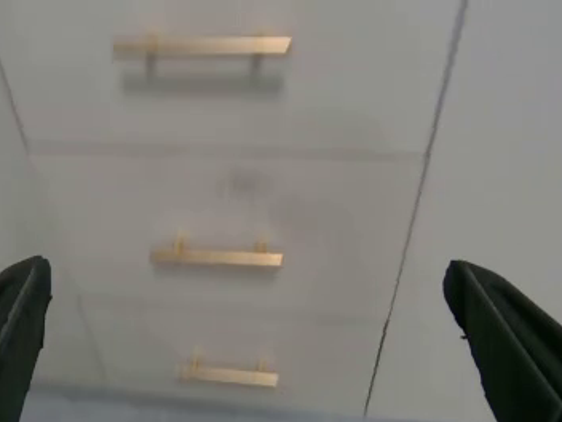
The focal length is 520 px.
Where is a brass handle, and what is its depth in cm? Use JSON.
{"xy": [195, 47], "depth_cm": 43.4}
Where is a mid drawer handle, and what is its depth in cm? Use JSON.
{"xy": [259, 378], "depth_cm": 76.1}
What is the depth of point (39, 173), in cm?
57.9
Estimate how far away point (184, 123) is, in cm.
50.7
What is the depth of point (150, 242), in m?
0.626
